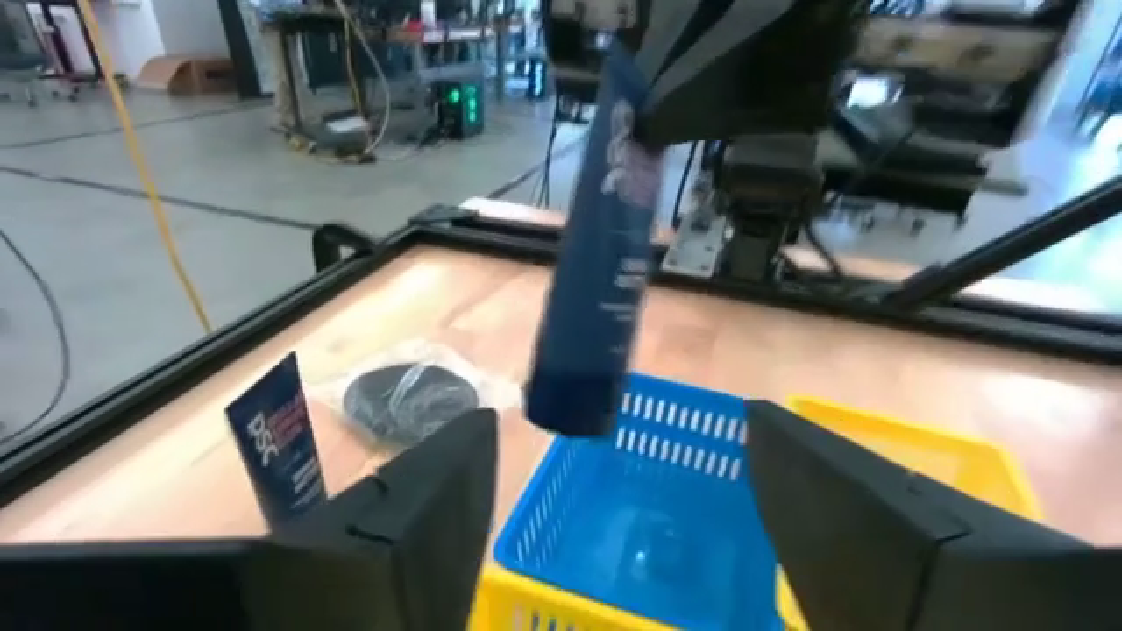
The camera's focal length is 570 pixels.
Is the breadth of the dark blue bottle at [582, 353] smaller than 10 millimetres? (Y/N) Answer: N
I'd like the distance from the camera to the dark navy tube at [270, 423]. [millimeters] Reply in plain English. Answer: The camera sees the dark navy tube at [270, 423] at a depth of 250 millimetres.
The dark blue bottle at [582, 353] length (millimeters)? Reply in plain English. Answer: End to end, the dark blue bottle at [582, 353] spans about 101 millimetres.
